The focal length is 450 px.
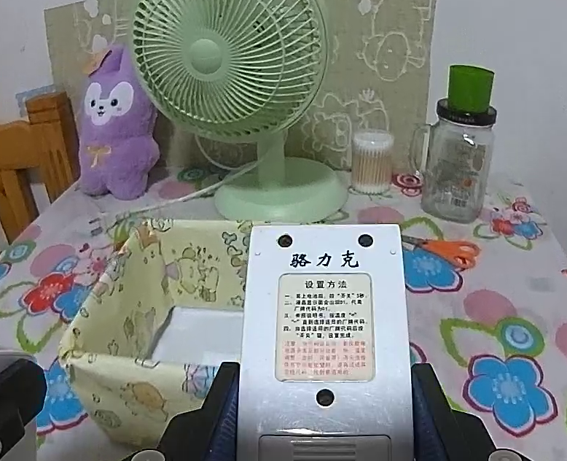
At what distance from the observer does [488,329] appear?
36.7cm

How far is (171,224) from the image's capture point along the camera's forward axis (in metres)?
0.356

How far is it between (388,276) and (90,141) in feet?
1.901

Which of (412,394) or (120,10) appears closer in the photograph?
(412,394)

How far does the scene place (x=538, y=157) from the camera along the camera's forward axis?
23.85 inches

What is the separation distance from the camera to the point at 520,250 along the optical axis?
1.535 feet

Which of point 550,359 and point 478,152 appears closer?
point 550,359

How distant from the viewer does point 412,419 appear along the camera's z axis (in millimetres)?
98

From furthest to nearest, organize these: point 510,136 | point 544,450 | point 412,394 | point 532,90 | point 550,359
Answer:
point 510,136
point 532,90
point 550,359
point 544,450
point 412,394

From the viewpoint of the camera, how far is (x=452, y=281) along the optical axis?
1.408 ft

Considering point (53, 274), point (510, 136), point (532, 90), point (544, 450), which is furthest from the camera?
point (510, 136)

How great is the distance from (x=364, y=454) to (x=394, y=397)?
0.016 metres

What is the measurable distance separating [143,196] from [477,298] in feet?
1.502

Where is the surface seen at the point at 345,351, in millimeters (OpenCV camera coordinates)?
(15, 30, 109)

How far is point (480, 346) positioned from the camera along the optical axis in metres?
0.351

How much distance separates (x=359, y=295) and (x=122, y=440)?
25.0 cm

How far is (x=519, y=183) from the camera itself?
24.46 inches

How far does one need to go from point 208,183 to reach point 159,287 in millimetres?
297

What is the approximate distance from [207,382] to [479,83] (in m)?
0.415

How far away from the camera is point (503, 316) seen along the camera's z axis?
1.239 feet

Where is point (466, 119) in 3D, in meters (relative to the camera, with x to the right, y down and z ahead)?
(0.199, -0.126, 0.458)

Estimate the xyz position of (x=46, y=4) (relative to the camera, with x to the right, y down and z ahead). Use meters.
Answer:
(-0.389, -0.369, 0.587)

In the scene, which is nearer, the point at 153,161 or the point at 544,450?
the point at 544,450
